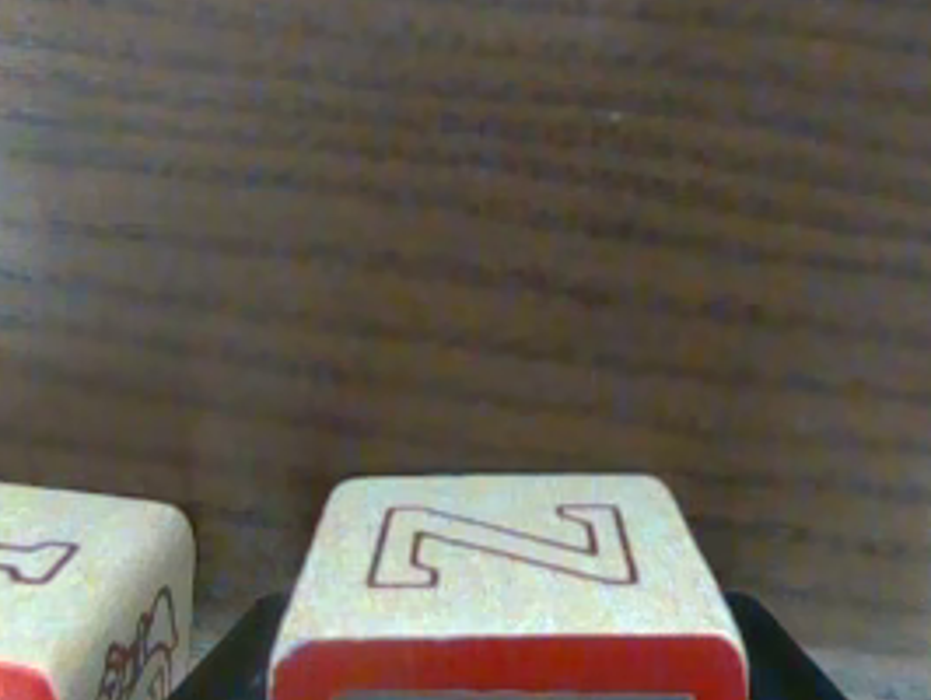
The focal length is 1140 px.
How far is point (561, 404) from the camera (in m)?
0.100
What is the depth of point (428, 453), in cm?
10.1
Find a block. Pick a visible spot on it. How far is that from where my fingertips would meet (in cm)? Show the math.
Where the fingertips would meet: at (476, 666), depth ≈ 9.5 cm
Block: at (505, 663), depth ≈ 7.2 cm
Ahead = object depth − fingertip depth = 7.2 − 9.5 = -2.3 cm
Right of the fingertips ≈ 0.2 cm
Down from the fingertips ≈ -0.8 cm
Total distance = √(ahead² + right² + down²) = √((-2.3)² + 0.2² + (-0.8)²) = 2.4 cm
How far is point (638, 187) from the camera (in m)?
0.097
